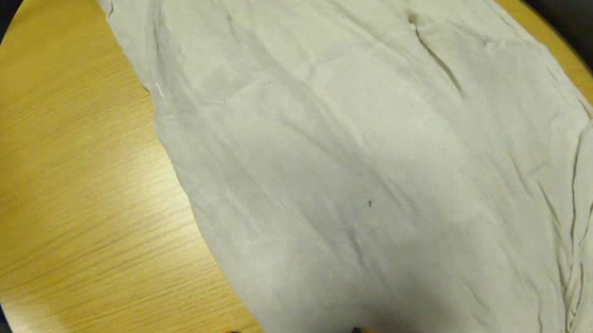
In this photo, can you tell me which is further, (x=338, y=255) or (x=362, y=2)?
(x=362, y=2)

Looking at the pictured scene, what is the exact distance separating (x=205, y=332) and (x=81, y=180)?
0.395ft

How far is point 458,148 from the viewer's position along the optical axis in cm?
17.6

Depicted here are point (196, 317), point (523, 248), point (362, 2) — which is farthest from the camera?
point (362, 2)

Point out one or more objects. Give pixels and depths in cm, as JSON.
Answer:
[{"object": "table", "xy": [80, 219], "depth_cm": 13.6}]

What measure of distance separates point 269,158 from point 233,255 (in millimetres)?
60

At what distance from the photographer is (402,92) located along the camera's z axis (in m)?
0.19

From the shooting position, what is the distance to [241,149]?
0.16 m

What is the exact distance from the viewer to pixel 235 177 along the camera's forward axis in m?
0.15

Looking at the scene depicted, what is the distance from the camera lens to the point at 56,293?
117 mm

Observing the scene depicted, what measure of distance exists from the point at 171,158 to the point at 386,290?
0.14 meters

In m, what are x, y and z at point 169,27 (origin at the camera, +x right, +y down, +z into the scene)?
(-0.094, -0.125, 0.195)

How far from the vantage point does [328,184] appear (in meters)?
0.16

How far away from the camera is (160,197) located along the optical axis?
0.15 m

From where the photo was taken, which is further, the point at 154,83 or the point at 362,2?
the point at 362,2

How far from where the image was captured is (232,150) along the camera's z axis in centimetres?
15.9

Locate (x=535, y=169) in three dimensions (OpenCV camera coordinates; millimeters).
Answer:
(185, -6, 181)

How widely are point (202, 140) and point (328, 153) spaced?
2.73 inches
